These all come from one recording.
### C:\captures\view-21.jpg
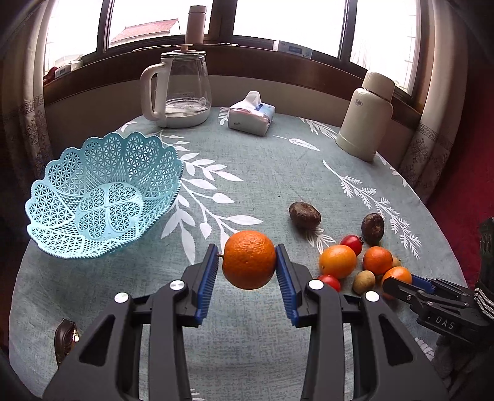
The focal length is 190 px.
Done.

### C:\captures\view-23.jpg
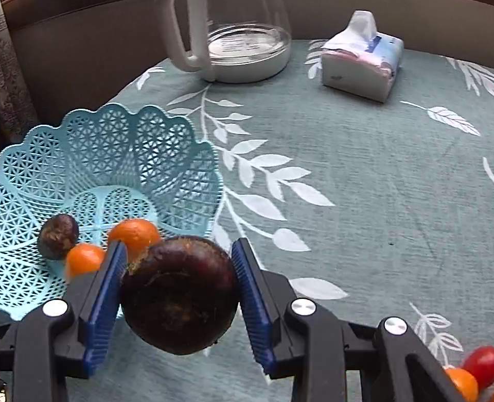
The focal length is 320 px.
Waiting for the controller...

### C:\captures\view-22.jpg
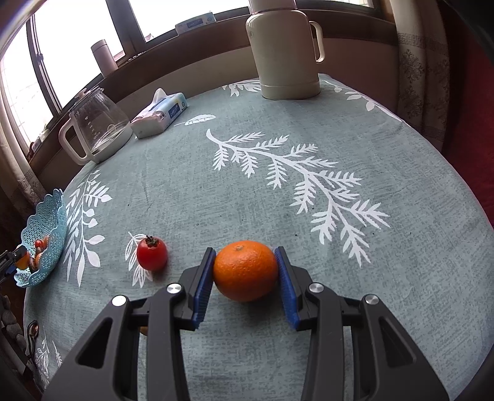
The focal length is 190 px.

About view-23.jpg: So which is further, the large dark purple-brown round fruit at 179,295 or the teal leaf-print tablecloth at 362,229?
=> teal leaf-print tablecloth
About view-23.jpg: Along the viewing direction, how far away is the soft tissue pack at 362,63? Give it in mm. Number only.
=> 343
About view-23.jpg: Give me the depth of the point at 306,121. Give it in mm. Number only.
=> 334
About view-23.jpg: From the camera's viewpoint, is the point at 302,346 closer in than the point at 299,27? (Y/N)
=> Y.
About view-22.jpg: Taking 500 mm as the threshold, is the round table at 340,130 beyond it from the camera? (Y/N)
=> N.
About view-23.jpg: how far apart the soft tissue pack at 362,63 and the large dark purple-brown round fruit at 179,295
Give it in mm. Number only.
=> 354
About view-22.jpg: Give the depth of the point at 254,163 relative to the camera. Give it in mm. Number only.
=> 202
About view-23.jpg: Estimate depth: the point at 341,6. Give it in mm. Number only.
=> 509
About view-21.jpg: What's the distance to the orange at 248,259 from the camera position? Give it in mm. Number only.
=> 98
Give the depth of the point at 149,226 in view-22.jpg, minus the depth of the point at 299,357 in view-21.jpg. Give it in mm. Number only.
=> 70
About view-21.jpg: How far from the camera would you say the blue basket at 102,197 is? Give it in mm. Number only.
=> 208
